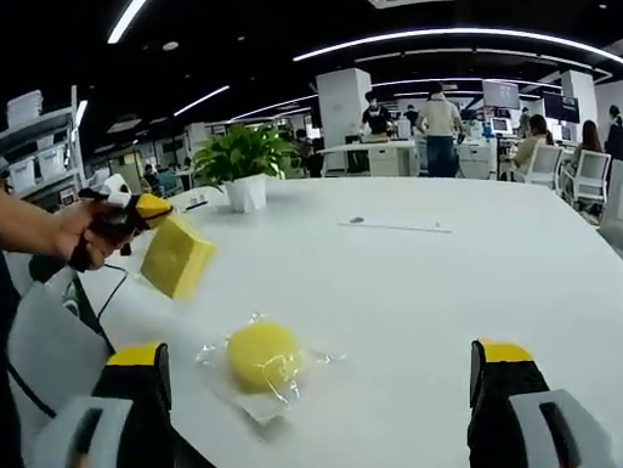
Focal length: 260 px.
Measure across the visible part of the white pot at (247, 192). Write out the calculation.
Actual span ≈ 13.6 cm
Edge pixels: (230, 199), (265, 190)
Span in the image = sqrt((265 - 230)^2 + (199 - 190)^2) = 36 px
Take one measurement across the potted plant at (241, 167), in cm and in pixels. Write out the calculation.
Actual span ≈ 26.7 cm
Edge pixels: (223, 186), (276, 133)
Span in the image = sqrt((276 - 223)^2 + (186 - 133)^2) = 75 px
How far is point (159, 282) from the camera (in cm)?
24.1
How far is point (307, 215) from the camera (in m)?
0.77
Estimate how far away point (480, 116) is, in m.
5.66
